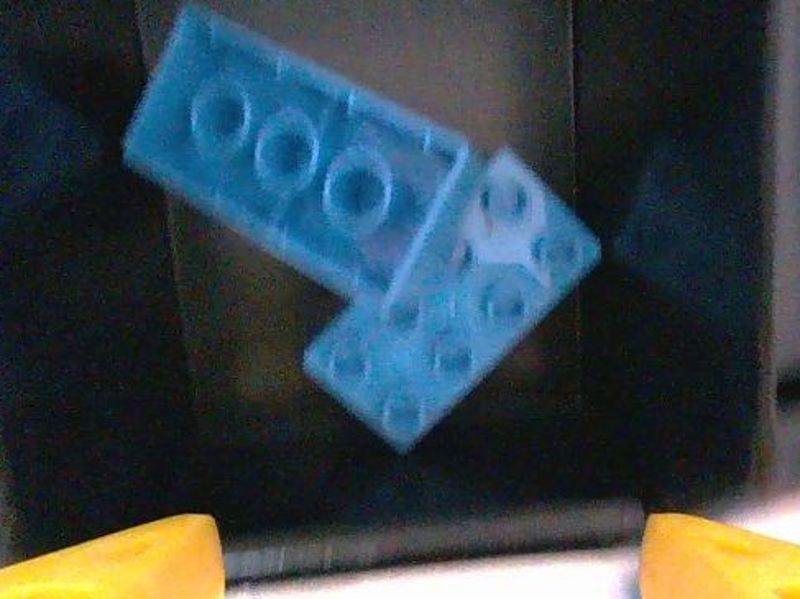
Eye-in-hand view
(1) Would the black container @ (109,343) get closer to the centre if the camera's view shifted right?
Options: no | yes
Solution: no
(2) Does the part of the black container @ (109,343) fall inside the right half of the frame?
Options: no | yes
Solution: no
